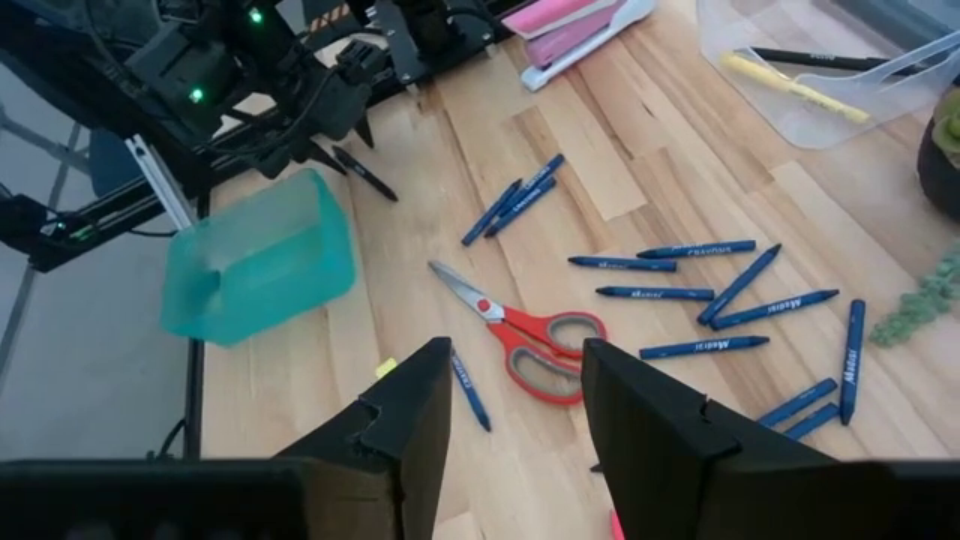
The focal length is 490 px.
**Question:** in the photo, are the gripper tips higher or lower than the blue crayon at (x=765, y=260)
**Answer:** lower

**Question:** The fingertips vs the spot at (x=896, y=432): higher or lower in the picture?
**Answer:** higher

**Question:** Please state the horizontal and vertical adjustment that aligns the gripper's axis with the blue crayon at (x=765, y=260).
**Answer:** 20.8 centimeters to the right, 6.3 centimeters down

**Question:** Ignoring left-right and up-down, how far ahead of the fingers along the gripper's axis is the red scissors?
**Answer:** 27.4 centimeters

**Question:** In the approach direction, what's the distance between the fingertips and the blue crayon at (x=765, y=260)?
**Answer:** 24.9 centimeters

